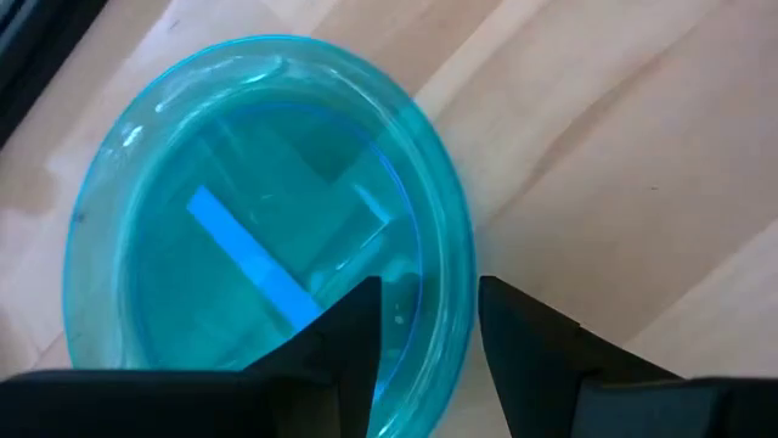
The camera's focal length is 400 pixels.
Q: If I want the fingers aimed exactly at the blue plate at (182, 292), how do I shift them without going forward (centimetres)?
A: 8.9 left; 1.9 down
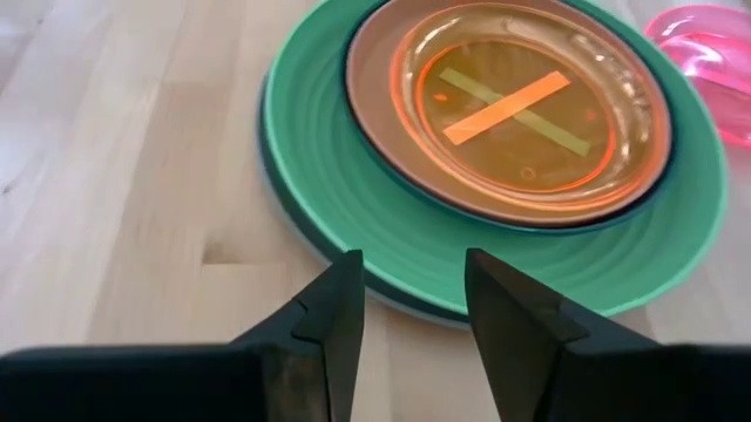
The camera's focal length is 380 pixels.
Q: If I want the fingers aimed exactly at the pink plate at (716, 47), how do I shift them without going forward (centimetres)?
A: 27.7 right; 7.3 up
